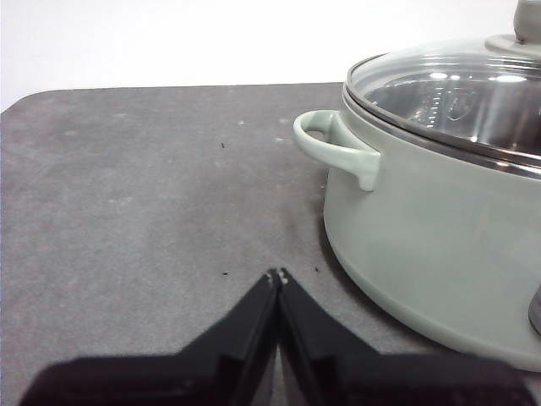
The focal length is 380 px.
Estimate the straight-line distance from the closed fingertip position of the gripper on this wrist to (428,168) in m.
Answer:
0.105

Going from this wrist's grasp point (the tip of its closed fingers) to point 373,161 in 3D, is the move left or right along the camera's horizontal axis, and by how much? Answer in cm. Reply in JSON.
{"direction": "right", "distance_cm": 5.3}

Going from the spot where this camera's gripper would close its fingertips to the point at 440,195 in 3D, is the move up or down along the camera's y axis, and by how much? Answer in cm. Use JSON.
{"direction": "up", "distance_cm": 3.1}

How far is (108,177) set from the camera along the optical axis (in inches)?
16.98

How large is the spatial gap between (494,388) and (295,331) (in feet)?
0.145

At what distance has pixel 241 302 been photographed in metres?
0.103

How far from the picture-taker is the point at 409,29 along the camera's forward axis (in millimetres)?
726

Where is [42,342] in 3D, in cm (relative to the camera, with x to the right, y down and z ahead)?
(-15.3, 9.0, 25.1)

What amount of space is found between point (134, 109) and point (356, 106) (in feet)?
1.579

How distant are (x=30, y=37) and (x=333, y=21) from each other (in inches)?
20.83

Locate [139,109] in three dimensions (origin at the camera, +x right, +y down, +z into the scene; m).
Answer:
(-0.219, -0.151, 0.617)

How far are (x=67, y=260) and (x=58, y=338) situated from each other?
0.080m

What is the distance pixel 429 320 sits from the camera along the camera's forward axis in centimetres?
22.7

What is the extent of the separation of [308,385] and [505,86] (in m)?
0.328

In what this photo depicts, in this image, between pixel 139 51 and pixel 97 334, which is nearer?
pixel 97 334

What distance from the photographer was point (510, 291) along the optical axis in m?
0.192

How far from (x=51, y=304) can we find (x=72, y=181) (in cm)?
18.5

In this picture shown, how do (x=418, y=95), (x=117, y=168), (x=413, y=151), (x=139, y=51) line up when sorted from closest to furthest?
1. (x=413, y=151)
2. (x=418, y=95)
3. (x=117, y=168)
4. (x=139, y=51)

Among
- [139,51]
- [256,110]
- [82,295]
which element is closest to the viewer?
[82,295]

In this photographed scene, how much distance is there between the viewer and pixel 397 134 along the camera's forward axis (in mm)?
201

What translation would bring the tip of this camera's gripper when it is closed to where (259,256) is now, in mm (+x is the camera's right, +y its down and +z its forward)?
(-15, 18, 189)

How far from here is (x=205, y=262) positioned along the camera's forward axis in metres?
0.315

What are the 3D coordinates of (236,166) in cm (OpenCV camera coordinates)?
(-4.8, -4.5, 45.7)

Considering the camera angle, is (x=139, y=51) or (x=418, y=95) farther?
(x=139, y=51)

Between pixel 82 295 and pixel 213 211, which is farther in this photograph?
pixel 213 211

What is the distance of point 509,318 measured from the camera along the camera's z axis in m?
0.199

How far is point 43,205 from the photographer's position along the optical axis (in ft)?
1.259
